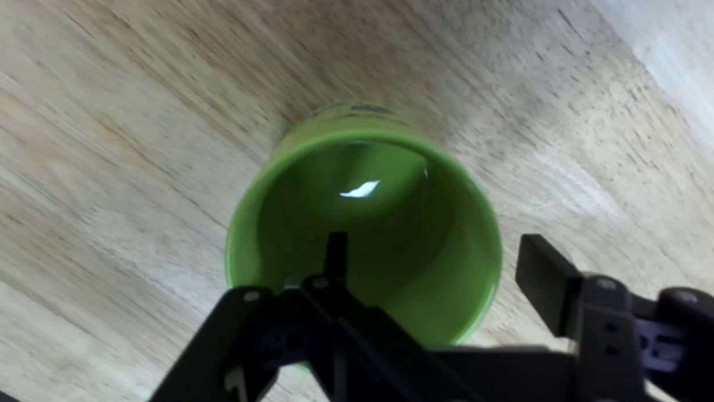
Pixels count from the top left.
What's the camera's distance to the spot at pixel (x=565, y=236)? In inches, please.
9.1 in.

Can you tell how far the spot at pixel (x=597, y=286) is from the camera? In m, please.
0.119 m.

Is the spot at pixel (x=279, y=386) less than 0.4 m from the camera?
Yes.

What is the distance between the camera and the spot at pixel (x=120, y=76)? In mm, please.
199 mm.

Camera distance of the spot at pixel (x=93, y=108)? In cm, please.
20.3 cm.

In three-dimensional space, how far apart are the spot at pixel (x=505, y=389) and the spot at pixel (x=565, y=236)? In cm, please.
17.2 cm.

